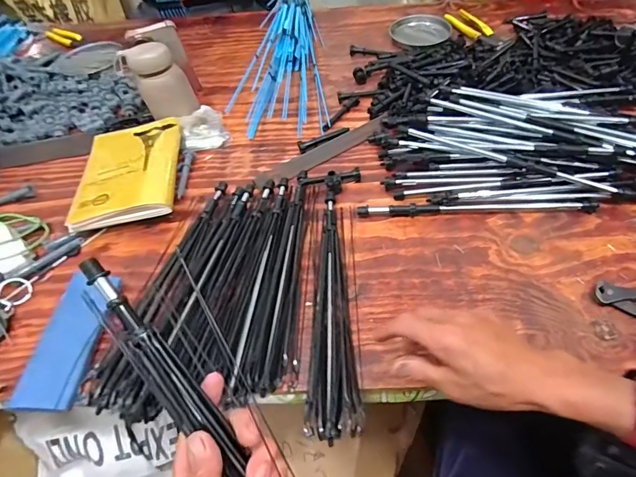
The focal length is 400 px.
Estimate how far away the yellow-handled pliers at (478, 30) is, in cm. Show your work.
Edges: (446, 12), (501, 46)
Physical span parallel to the image plane ~ 14.1 cm
Apparent span = sqrt((501 - 446)**2 + (46 - 12)**2) = 65 px
Distance = focal length * physical span / apparent span = 400 * 14.1 / 65 = 86.8 cm
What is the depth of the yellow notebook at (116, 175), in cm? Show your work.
Edges: (74, 194), (175, 194)
Physical span parallel to the image plane ~ 15.7 cm
Apparent span = 175 - 74 = 101 px
Distance = focal length * physical span / apparent span = 400 * 15.7 / 101 = 62.2 cm
